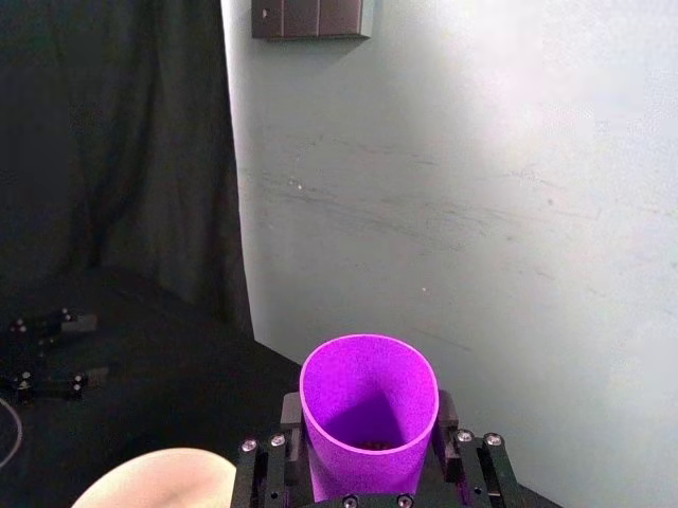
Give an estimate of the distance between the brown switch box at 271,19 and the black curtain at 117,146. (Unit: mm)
394
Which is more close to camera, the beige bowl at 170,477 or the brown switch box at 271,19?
beige bowl
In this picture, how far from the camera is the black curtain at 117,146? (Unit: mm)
828
